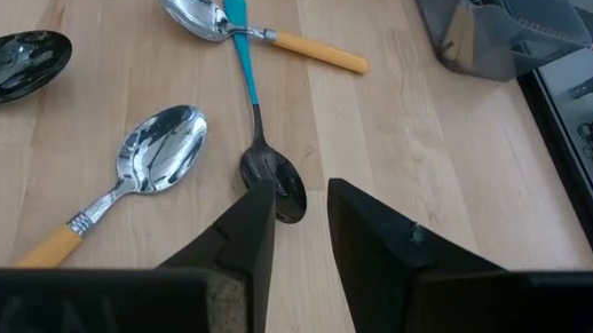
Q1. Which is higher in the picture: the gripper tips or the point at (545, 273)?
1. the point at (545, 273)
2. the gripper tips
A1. 2

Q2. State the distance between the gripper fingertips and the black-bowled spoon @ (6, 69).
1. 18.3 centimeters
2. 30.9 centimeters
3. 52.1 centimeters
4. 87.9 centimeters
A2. 1

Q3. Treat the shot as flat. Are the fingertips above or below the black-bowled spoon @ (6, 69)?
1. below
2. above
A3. 1

